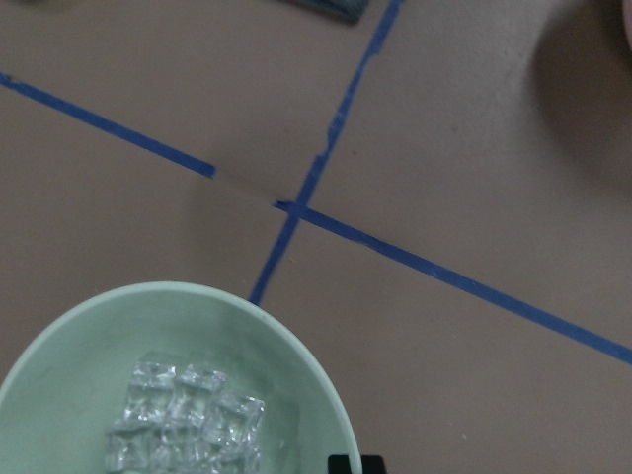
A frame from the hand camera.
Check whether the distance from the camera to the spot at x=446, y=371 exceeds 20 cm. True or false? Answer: true
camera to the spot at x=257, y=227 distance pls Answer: 34.9 cm
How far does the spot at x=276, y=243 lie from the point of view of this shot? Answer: 34.7 cm
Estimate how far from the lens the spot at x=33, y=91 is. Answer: 37.3 cm
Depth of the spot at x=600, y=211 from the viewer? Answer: 32.3 cm
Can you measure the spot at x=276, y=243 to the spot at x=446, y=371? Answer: 15.7 cm
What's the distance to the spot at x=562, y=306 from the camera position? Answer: 32.4 cm
